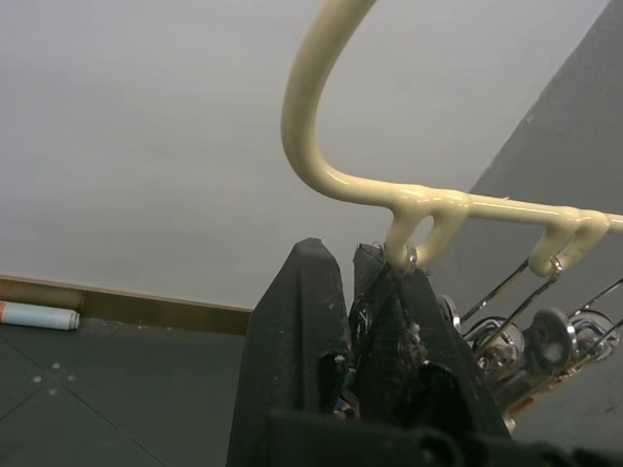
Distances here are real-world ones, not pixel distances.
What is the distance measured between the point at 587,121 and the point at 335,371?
2.570ft

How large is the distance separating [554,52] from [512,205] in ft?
2.462

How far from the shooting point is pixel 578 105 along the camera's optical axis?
68.7cm

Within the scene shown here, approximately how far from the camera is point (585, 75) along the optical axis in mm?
676

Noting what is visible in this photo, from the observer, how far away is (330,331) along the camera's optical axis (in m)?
0.066

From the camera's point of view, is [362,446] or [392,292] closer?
[362,446]

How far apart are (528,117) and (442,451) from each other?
83.0cm

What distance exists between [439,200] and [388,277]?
18 millimetres

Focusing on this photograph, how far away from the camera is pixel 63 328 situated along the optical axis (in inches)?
33.45

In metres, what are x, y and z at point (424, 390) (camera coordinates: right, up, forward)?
(0.017, -0.024, 0.064)

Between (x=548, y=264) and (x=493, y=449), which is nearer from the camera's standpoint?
(x=493, y=449)

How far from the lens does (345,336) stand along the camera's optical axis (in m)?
0.066

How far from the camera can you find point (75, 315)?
0.849 meters

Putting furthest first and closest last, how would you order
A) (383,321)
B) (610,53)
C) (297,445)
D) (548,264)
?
(610,53), (548,264), (383,321), (297,445)

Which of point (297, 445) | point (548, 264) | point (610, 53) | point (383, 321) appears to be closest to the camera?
point (297, 445)

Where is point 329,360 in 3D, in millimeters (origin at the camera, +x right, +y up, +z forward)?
(3, -19, 63)

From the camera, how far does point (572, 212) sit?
0.323 feet

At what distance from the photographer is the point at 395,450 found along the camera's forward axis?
0.163 feet

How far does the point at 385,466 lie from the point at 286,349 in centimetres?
2.2

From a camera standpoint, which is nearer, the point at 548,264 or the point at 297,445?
the point at 297,445

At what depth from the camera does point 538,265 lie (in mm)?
110

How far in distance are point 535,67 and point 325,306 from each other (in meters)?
0.783

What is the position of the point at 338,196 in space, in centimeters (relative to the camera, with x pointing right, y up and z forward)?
(0.5, 0.7, 7.8)
